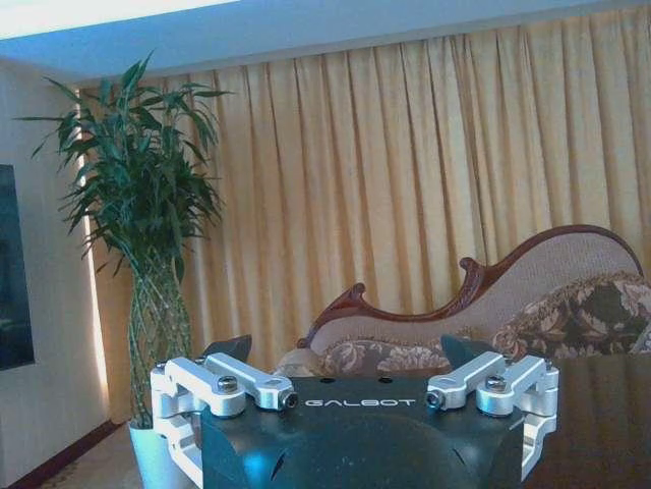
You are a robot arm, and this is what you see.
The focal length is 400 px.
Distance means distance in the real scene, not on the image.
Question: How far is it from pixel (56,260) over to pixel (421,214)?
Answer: 2.25 m

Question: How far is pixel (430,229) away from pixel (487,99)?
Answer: 0.90 m

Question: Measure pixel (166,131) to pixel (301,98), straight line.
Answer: 0.94 m

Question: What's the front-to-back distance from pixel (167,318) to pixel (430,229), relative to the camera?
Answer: 0.45 m

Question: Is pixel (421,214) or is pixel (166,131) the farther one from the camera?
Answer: pixel (421,214)

